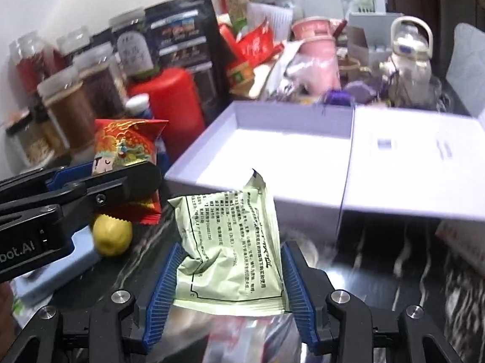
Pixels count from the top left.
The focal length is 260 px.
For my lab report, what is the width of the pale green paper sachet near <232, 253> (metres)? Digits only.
0.045
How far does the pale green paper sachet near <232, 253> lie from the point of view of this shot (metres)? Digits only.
0.119
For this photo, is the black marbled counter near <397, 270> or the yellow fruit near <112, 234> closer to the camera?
black marbled counter
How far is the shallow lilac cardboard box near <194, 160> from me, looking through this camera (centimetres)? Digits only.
38.8
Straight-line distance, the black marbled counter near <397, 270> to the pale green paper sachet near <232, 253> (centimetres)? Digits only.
21.5
